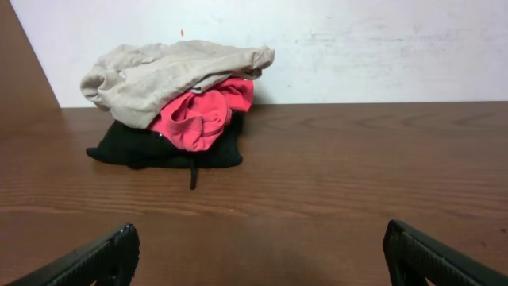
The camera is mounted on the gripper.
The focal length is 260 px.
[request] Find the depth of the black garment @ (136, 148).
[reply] I'd say 38.2 centimeters.
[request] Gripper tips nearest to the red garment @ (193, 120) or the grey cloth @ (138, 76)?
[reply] Closer one's the red garment.
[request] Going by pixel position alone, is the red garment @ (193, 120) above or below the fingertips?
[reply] The red garment @ (193, 120) appears above the fingertips in the image.
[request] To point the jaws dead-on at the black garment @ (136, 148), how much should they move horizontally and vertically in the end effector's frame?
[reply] It's 17.7 centimeters to the left and 10.2 centimeters down.
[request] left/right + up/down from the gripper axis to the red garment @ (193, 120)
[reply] The alignment correction needed for the red garment @ (193, 120) in the gripper's frame is 8.4 centimeters to the left and 5.1 centimeters down.
